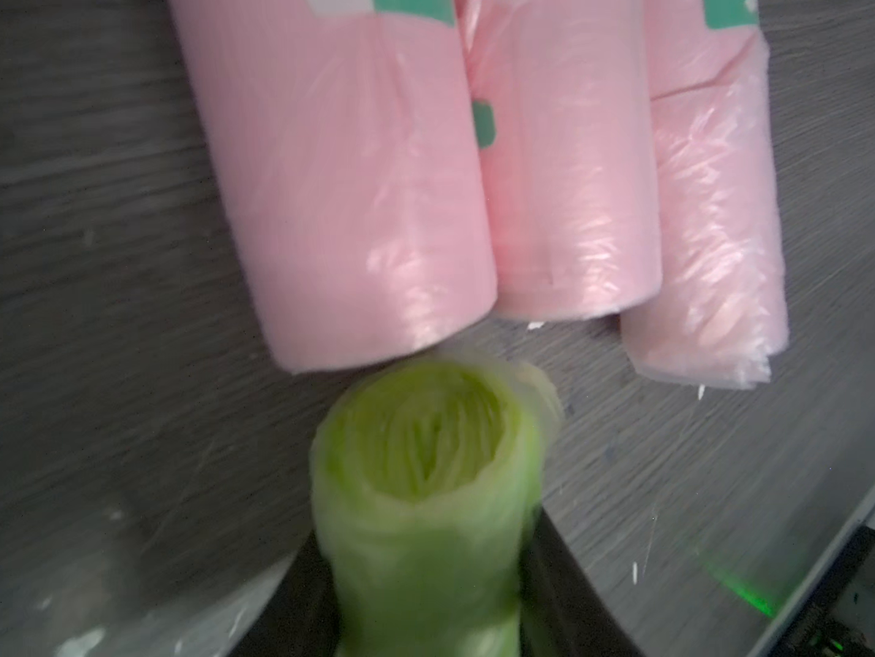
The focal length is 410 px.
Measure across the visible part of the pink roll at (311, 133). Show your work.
Real size ~ 4.5 cm
Opposite edges: (210, 150), (470, 108)
Size in pixels = sqrt((470 - 210)**2 + (150 - 108)**2) = 263 px
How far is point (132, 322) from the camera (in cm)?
8.6
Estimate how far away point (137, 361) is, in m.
0.087
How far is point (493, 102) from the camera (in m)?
0.079
